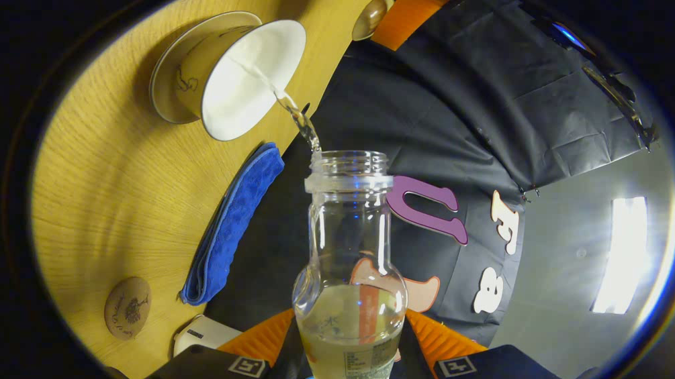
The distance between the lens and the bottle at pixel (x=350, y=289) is 88 millimeters.
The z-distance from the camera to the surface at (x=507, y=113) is 648 millimeters.
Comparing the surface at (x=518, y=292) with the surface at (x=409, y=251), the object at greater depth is the surface at (x=518, y=292).
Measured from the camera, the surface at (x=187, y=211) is 247 millimeters away.
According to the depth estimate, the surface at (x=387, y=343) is 82 millimeters from the camera.
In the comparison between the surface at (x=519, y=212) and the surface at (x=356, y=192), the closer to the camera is the surface at (x=356, y=192).
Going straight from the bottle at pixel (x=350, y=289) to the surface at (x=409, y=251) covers 604 millimeters.
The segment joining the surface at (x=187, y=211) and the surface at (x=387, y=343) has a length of 294 millimeters.
